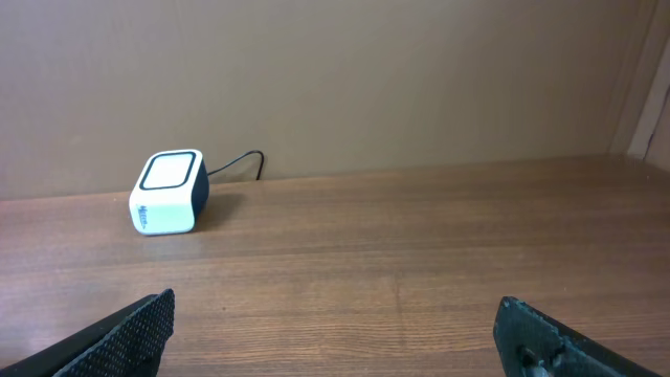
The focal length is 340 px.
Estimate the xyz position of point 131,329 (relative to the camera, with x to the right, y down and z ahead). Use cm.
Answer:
(-4.6, 3.3, 7.8)

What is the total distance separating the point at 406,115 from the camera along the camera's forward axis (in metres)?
0.592

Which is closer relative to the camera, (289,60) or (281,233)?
(281,233)

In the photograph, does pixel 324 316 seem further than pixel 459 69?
No

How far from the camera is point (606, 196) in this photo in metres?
0.490

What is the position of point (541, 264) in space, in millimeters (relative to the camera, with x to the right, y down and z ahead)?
(232, 85, 373)

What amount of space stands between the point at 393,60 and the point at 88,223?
21.90 inches

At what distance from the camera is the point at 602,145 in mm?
616

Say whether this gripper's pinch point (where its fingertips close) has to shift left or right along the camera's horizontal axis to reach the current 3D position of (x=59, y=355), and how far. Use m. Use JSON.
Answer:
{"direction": "left", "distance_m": 0.049}

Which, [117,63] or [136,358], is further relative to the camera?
[117,63]

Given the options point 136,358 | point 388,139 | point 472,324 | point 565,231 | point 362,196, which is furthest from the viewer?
point 388,139

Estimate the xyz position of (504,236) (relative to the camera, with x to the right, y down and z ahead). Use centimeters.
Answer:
(21.6, 6.1, 42.4)

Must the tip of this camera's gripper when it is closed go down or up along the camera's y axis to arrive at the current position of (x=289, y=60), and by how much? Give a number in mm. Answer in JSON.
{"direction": "up", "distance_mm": 241}

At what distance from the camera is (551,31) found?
53.1cm

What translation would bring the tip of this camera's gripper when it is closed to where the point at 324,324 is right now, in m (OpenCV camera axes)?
(-0.007, 0.095, 0.228)

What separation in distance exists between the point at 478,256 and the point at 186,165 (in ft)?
1.395

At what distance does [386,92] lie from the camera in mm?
574

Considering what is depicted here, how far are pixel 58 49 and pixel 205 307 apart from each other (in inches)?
19.69

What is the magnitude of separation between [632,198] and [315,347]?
495mm

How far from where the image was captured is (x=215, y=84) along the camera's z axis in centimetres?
56.6

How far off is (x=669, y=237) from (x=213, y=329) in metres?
0.524

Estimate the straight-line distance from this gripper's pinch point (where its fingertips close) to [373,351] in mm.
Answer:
226

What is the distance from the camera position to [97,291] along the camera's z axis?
1.279 feet

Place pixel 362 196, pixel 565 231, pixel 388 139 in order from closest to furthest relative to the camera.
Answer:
pixel 565 231, pixel 362 196, pixel 388 139

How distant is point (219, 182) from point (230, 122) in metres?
0.124

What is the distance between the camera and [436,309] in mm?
328

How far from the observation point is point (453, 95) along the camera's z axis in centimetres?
57.6
